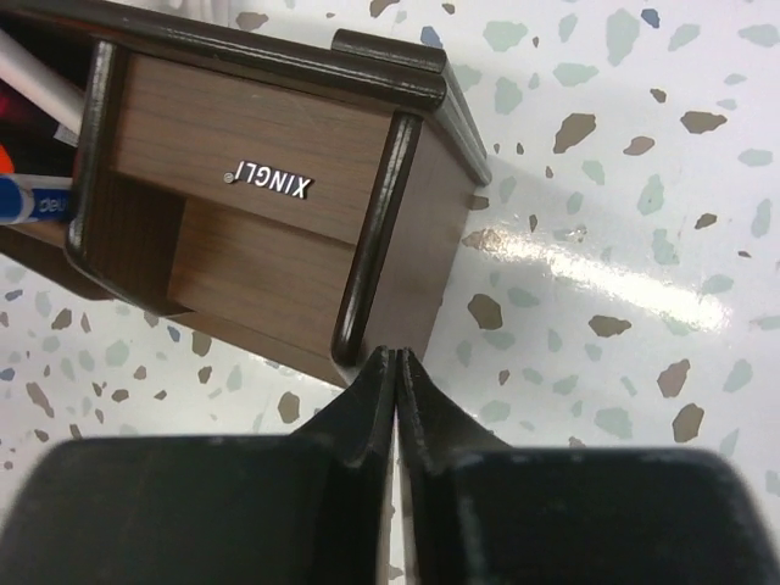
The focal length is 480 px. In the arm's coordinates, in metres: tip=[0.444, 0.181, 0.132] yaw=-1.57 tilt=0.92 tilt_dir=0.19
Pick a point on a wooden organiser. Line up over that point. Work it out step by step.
Wooden organiser: at (332, 274)
Spot straight below the gripper: (448, 337)
Error right in the picture ≈ -0.032 m
Error up in the picture ≈ 0.028 m
Picture right, in the arm's axes = (cos(yaw), sin(yaw)) = (cos(-1.57), sin(-1.57)) = (0.001, -1.000)
Picture up, in the arm's axes = (-sin(yaw), cos(yaw)) = (1.000, 0.001)
Move = error right × picture right + error up × picture up = -0.032 × (0.001, -1.000) + 0.028 × (1.000, 0.001) = (0.028, 0.032) m
Target = tip + move = (0.444, 0.181) + (0.028, 0.032) = (0.472, 0.213) m
Distance to move = √(0.028² + 0.032²) = 0.043 m
Lined up before moving (within 0.02 m)? 0.043 ≥ 0.02, so no
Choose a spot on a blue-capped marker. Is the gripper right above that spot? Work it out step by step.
Blue-capped marker: at (31, 198)
Spot straight below the gripper: (448, 337)
Error right in the picture ≈ -0.103 m
Error up in the picture ≈ 0.048 m
Picture right, in the arm's axes = (cos(yaw), sin(yaw)) = (cos(-1.57), sin(-1.57)) = (0.001, -1.000)
Picture up, in the arm's axes = (-sin(yaw), cos(yaw)) = (1.000, 0.001)
Move = error right × picture right + error up × picture up = -0.103 × (0.001, -1.000) + 0.048 × (1.000, 0.001) = (0.048, 0.103) m
Target = tip + move = (0.444, 0.181) + (0.048, 0.103) = (0.492, 0.284) m
Distance to move = √(0.048² + 0.103²) = 0.114 m
Lined up (within 0.02 m)? 0.114 ≥ 0.02, so no
